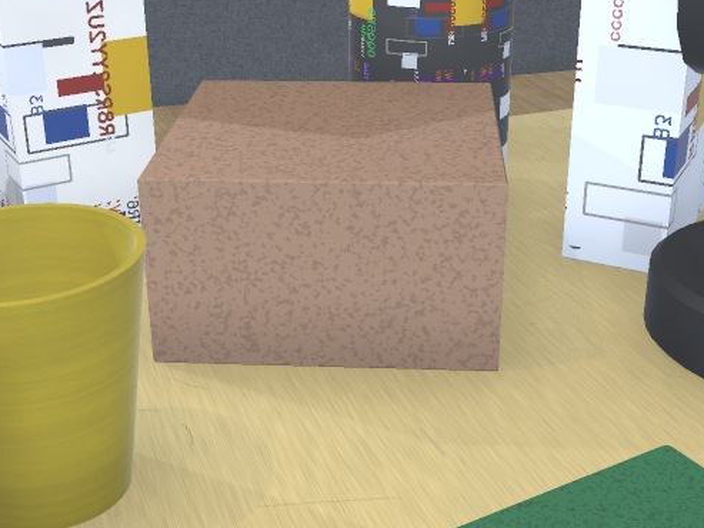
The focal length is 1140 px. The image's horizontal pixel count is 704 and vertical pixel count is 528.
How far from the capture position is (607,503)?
33.5cm

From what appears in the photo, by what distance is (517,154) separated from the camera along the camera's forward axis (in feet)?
2.378

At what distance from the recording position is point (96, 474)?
0.383 meters

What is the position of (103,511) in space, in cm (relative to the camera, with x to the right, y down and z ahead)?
(-8.6, 8.6, 39.3)

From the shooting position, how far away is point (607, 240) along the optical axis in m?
0.568

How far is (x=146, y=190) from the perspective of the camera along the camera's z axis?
1.489 feet

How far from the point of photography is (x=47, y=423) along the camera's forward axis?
0.361m

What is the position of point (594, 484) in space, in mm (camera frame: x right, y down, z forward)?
(73, 66, 343)

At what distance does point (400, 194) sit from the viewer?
44.8 centimetres

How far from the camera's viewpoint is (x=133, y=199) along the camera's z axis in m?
0.611

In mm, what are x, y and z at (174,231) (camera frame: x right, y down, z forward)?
(-72, -13, 461)

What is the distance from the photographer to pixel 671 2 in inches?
20.05

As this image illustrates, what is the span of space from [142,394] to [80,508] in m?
0.085
